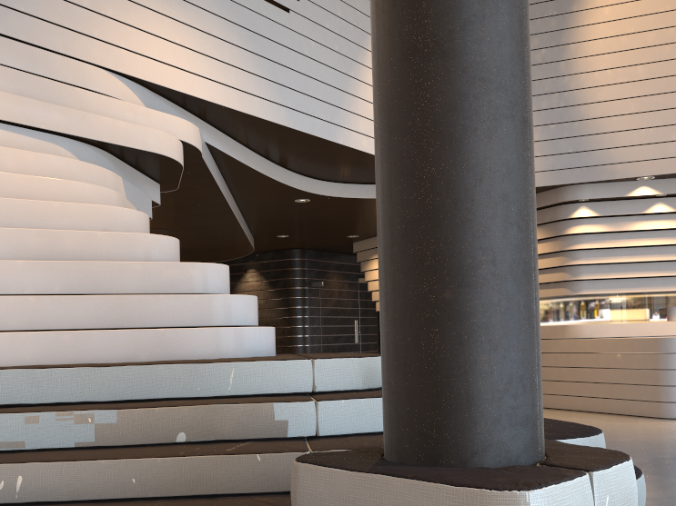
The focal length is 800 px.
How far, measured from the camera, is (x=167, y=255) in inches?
179

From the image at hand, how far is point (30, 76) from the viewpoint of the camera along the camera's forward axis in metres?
4.98

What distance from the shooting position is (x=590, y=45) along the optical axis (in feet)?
31.4

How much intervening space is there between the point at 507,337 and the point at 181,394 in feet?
7.26

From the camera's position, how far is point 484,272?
1770 millimetres

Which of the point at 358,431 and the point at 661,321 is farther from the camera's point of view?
the point at 661,321

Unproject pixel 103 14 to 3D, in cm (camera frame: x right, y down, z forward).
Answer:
(-160, -162, 555)

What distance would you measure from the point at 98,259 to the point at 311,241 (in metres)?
9.80

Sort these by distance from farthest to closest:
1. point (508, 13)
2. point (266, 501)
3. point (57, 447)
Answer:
point (57, 447) → point (266, 501) → point (508, 13)

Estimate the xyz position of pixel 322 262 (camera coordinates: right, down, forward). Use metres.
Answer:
(-0.29, 0.18, 15.04)

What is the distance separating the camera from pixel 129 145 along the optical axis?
5483mm

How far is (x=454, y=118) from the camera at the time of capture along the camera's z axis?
1805mm

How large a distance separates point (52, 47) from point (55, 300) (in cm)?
201

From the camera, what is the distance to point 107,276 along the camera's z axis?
13.4ft

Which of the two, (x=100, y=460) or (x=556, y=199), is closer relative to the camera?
(x=100, y=460)

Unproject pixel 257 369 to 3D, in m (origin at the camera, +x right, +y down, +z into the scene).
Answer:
(-0.38, 0.55, 3.73)

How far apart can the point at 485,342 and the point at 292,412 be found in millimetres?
1903

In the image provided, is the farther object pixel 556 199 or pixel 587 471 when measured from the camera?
pixel 556 199

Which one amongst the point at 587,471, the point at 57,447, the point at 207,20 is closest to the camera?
the point at 587,471

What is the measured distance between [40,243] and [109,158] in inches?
62.3

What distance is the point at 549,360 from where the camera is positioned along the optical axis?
34.4ft

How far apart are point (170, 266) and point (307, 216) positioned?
277 inches

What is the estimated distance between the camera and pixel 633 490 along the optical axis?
1767 mm
